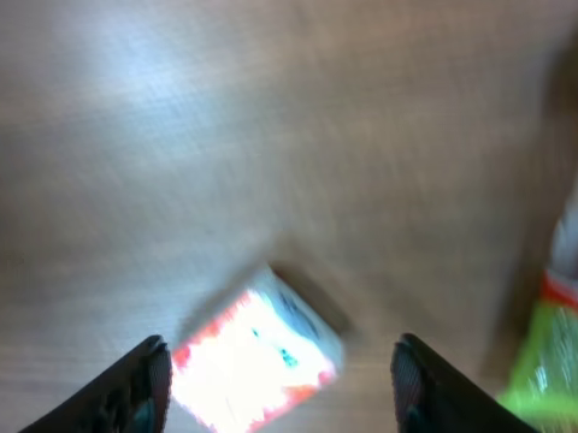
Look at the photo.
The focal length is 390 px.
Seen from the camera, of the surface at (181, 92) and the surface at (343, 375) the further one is the surface at (343, 375).
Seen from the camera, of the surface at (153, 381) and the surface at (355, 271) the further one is the surface at (355, 271).
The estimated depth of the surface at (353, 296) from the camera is 18.1cm.
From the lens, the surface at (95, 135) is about 17.7cm away.
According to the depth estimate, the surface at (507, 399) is 17.5cm from the camera.
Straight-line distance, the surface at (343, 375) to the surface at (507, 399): 7.4cm.
